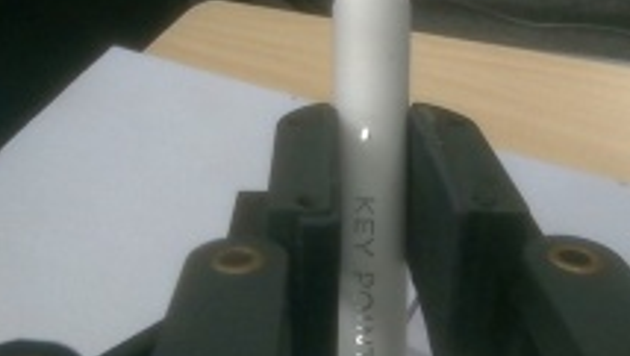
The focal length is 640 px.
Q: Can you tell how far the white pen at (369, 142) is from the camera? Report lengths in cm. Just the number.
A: 8.6
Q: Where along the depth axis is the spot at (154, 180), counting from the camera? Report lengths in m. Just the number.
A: 0.397
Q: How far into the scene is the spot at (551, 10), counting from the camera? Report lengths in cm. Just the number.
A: 143.0
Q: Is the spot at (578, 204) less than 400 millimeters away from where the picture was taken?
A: Yes
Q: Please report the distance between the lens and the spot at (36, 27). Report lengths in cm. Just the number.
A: 121.8
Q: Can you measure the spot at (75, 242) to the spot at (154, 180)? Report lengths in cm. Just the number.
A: 5.8
